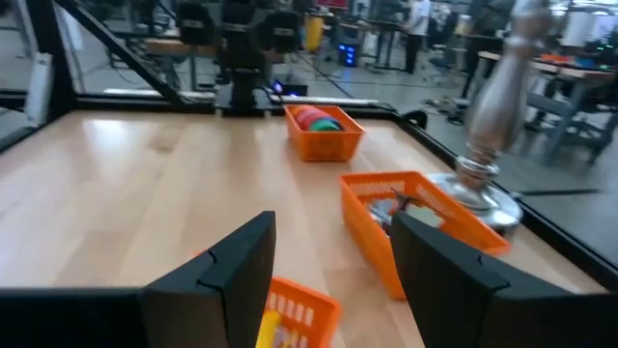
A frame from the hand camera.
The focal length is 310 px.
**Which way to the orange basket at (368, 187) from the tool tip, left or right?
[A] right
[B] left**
A

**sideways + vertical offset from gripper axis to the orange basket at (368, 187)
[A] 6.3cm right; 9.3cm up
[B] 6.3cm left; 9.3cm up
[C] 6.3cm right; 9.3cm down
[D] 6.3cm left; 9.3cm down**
C

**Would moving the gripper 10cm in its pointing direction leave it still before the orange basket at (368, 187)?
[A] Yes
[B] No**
A

